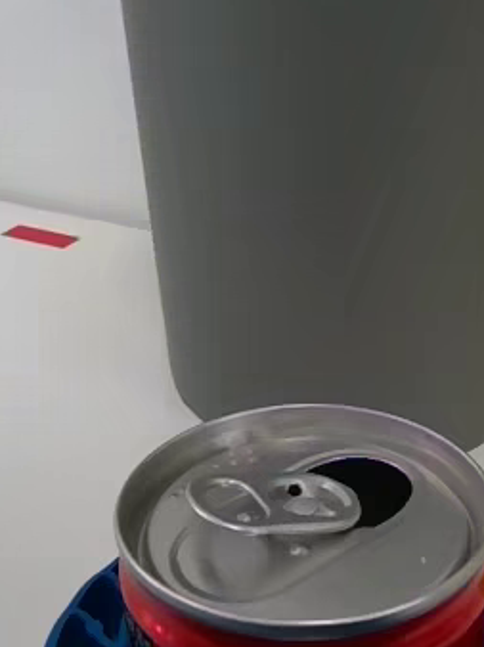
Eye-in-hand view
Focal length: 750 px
1. Depth reading at pixel 131,173?
18.7 in
2. Which lies at a shorter distance from the camera: the gray bin at 396,66 or pixel 331,644? Don't guess: give "missing" if it isn't shown.
pixel 331,644
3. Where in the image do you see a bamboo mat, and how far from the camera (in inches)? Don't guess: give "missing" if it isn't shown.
missing
